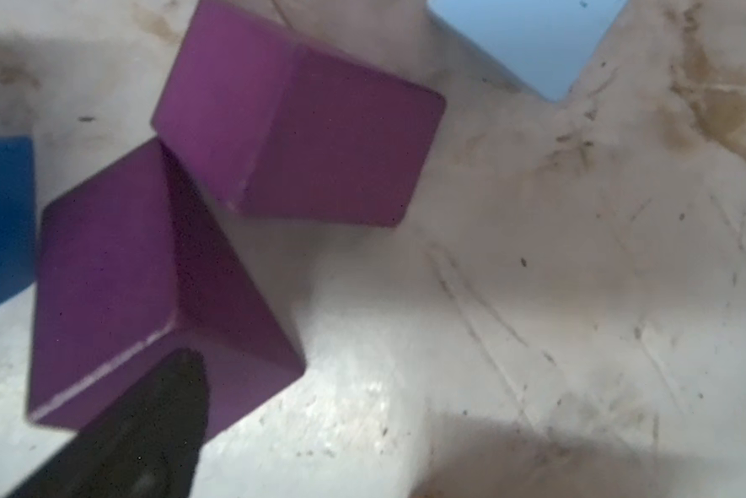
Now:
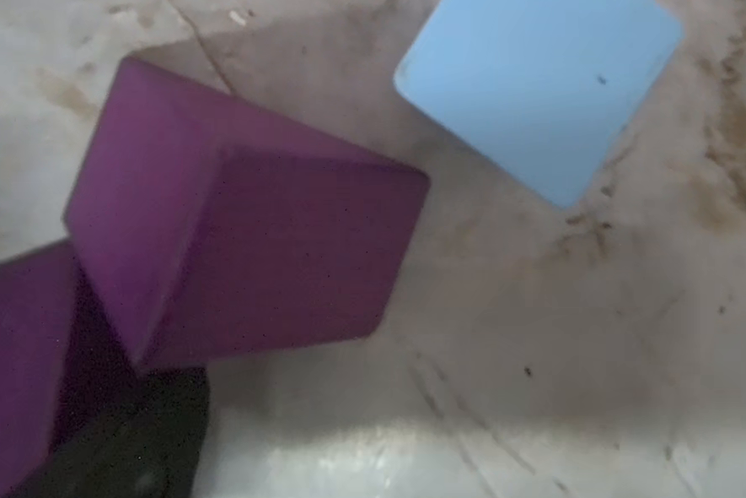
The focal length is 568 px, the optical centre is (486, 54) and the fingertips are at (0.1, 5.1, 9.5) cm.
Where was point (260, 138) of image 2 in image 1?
[321, 48]
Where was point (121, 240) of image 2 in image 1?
[209, 124]
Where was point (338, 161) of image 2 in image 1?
[377, 73]
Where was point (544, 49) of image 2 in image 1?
out of view
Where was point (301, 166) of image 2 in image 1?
[352, 71]
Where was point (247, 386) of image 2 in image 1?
[295, 268]
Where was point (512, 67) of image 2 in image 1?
out of view
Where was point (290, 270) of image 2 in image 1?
[339, 156]
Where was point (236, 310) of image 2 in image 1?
[299, 183]
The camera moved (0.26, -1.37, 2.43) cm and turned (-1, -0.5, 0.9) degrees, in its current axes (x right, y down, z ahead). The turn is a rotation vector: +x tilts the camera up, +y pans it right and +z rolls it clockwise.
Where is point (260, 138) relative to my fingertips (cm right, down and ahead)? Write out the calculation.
In image 1: (321, 48)
Lens distortion: small
With the camera's turn undone = (321, 48) rotated by (1, 0.5, -0.9) degrees = (326, 41)
Parallax in y = 41 - 138 = -97 px
Pixels from centre = 41 - 54 = -13 px
Depth = (focal length * move down - pixels from centre * move ahead) / parallax = (568 * (-1.37) - (-13) * 2.43) / (-97) = (-778.16 - (-31.59)) / (-97) = -746.57 / (-97) = 7.7 cm
Right of the camera = (x - centre x) * depth / focal length = (260 - 486) * 7.7 / 568 = -3.1 cm
Down from the camera = (y - centre y) * depth / focal length = (138 - 54) * 7.7 / 568 = 1.1 cm
Offset = (right, down, depth) - fingertips = (-3.1, 1.1, 7.7) - (0.1, 5.1, 9.5) = (-3.2, -4.0, -1.8) cm
Would the fingertips close on that exact spot? no
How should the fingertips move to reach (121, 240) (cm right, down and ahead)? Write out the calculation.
In image 1: (209, 124)
Lens distortion: small
With the camera's turn undone = (209, 124) rotated by (1, 0.5, -0.9) degrees = (217, 118)
Parallax in y = 118 - 240 = -122 px
Pixels from centre = 118 - 54 = 64 px
Depth = (focal length * move down - pixels from centre * move ahead) / parallax = (568 * (-1.37) - 64 * 2.43) / (-122) = (-778.16 - 155.52) / (-122) = -933.68 / (-122) = 7.7 cm
Right of the camera ~ -4.9 cm
Down from the camera ~ 2.3 cm
Offset = (right, down, depth) - fingertips = (-4.9, 2.3, 7.7) - (0.1, 5.1, 9.5) = (-5.0, -2.8, -1.8) cm
Would the fingertips close on that exact spot? no
